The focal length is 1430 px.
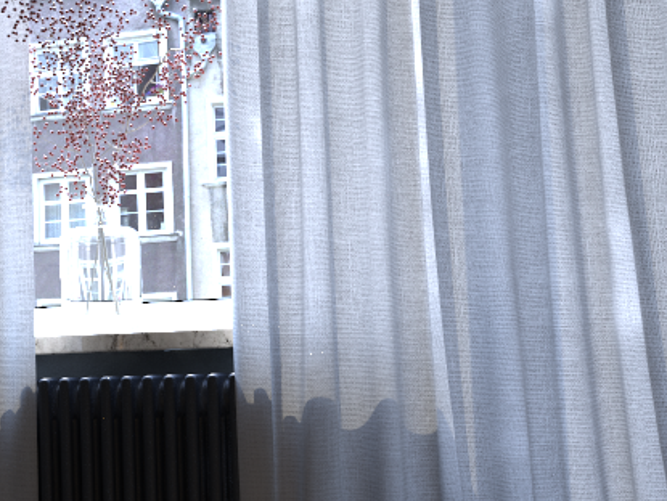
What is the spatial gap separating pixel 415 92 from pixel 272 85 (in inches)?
10.9

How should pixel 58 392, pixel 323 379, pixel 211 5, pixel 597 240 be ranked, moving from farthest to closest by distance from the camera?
pixel 211 5 > pixel 58 392 > pixel 323 379 > pixel 597 240

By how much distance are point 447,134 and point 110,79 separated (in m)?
0.80

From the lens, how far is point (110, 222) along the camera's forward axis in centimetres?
313

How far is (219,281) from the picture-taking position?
3.23m

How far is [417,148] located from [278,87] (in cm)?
30

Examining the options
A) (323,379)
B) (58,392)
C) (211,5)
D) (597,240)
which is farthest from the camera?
(211,5)

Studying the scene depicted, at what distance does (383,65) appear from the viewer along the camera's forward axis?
277 centimetres

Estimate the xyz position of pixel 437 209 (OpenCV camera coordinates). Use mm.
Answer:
(190, -75, 2689)

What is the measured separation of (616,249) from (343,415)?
22.9 inches

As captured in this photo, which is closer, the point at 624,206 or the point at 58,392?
the point at 624,206

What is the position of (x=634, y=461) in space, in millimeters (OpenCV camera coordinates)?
(530, 377, 2608)

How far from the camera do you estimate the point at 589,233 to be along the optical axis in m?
2.60

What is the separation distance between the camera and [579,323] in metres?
2.63

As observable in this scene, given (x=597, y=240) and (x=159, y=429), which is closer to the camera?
(x=597, y=240)

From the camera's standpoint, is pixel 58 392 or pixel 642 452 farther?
pixel 58 392

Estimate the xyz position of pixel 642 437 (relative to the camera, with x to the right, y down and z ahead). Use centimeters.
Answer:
(55, 34, 262)

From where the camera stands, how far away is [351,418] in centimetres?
270

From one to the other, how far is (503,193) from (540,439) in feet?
1.50

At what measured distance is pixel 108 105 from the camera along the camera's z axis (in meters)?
3.32

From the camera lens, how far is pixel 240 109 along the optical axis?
111 inches

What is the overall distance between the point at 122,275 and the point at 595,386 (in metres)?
1.05

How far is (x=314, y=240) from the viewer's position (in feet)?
9.17
